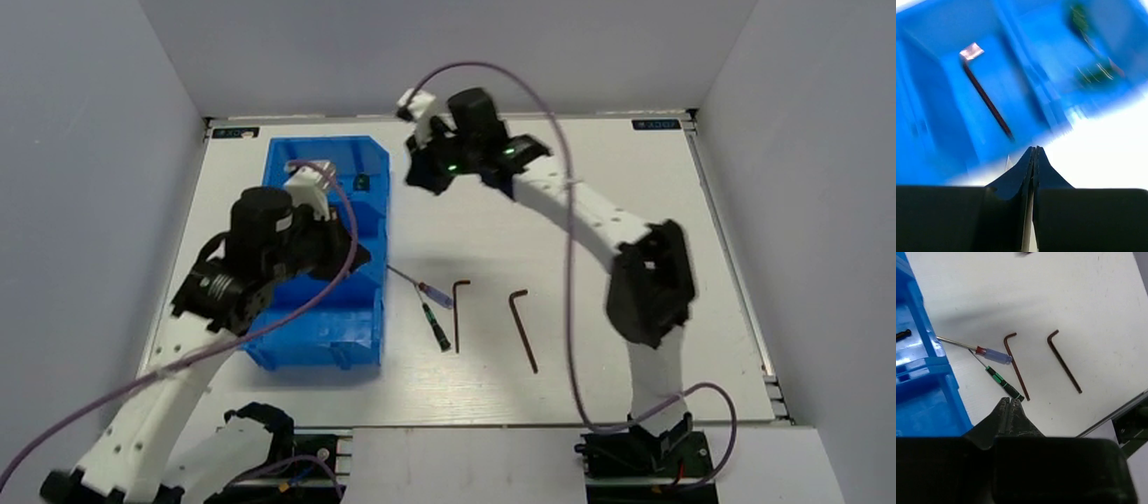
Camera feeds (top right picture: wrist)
[request] Does the hex key at (986,102) sit on the left-hand side of the gripper in this picture?
(A) No
(B) Yes
[reply] B
[request] How much more must the gripper move forward for its fingers to be level with the hex key at (986,102)?
(A) 9 cm
(B) 18 cm
(C) 36 cm
(D) 4 cm
[reply] B
